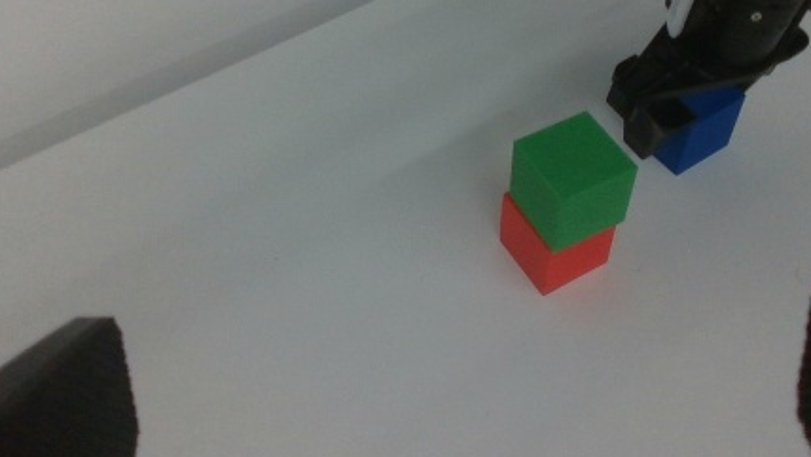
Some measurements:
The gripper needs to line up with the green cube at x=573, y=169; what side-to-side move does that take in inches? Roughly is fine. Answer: 3 right
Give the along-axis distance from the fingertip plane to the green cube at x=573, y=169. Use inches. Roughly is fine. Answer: 13
